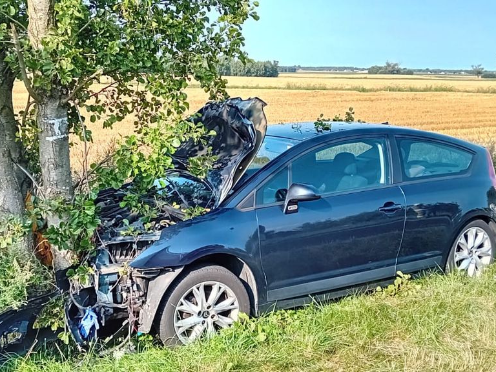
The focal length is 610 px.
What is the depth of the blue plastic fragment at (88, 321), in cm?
432.8
